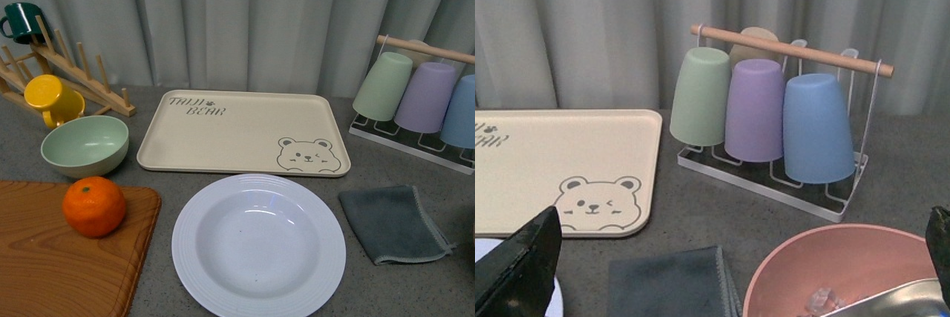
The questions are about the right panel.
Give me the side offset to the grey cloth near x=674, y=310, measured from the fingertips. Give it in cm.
Left by 3.1 centimetres

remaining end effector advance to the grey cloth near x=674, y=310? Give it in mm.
188 millimetres

